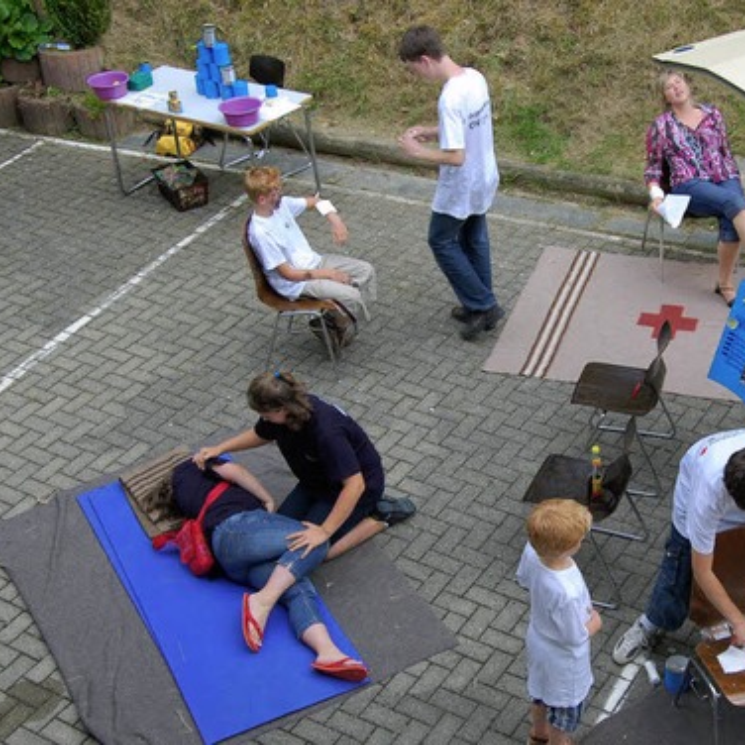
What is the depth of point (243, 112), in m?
9.590
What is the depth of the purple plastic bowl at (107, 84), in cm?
998.0
